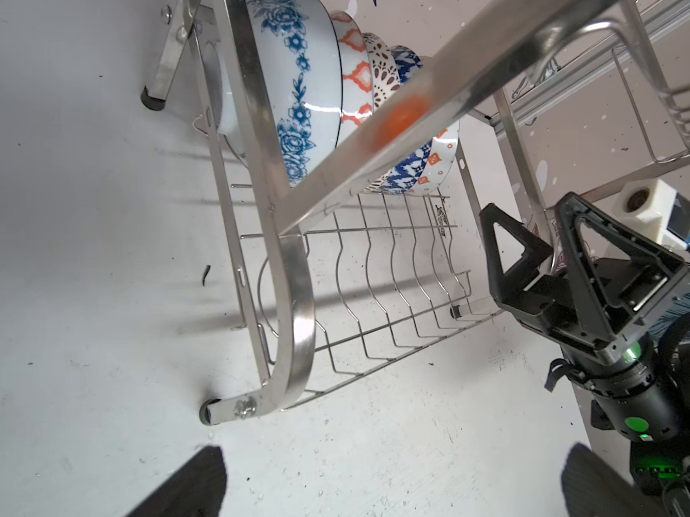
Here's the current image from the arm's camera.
distance camera the dish rack seen at (292, 303)
a: 2.1in
b: 3.5in
c: 5.9in

c: 5.9in

Depth order question: does the surface at (286, 476) come after the surface at (19, 479) going away from the camera?
a: No
b: Yes

b: Yes

Tell me how far into the scene the surface at (108, 101) sits, measured from the camera.
a: 11.0in
b: 5.9in

a: 11.0in

Would you say the surface at (641, 264) lies more than 4.7in from where the camera is?
a: No
b: Yes

b: Yes

Work out how far the surface at (406, 4) is from the camera's viewpoint.
a: 9.2in
b: 19.0in
c: 4.4in

b: 19.0in

What depth would a depth sensor at the camera report for the surface at (427, 291)?
a: 120.5in
b: 17.0in
c: 32.6in
d: 62.7in

b: 17.0in

From the viewpoint of this shot, is the surface at (360, 0) under 9in away?
a: No
b: Yes

a: No

